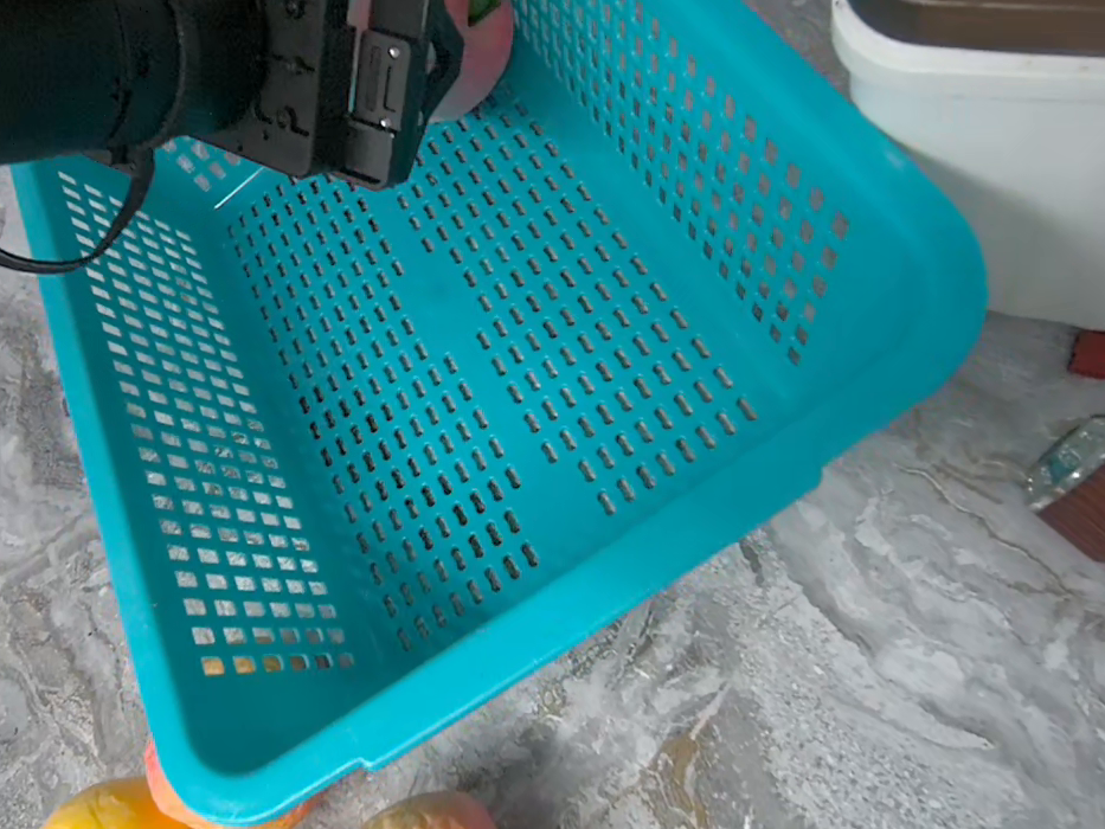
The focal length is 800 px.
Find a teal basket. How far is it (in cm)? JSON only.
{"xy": [444, 405], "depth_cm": 35.7}
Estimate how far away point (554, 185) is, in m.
0.369
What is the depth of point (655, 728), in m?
0.285
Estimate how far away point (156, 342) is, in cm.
35.5
